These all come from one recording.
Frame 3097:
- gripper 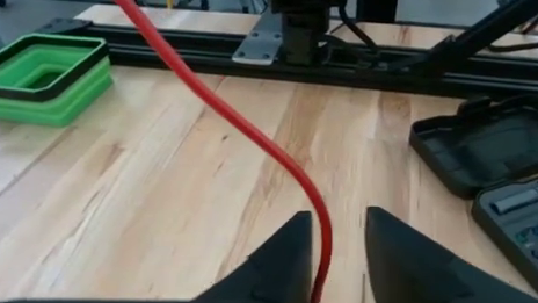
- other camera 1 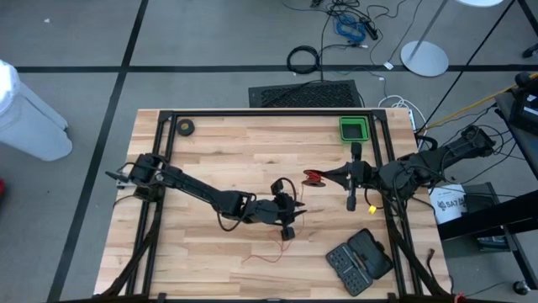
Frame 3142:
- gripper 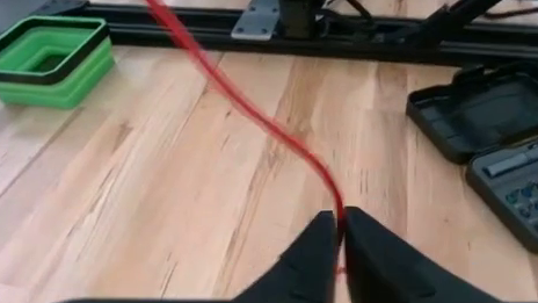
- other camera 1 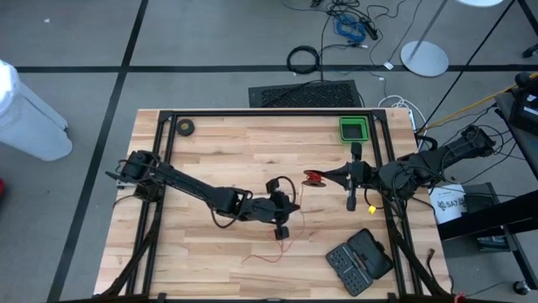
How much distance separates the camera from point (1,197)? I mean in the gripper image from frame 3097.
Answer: About 349 mm.
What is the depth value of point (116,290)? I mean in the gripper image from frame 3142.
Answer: Close to 278 mm.
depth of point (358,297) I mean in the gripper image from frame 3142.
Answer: Close to 83 mm.
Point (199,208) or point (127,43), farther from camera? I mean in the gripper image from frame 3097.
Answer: Point (127,43) sits farther back.
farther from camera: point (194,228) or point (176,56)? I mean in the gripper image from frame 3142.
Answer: The farther one is point (176,56).
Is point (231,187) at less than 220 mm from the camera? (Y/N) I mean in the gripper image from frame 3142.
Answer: N
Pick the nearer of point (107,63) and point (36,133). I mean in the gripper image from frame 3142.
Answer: point (36,133)
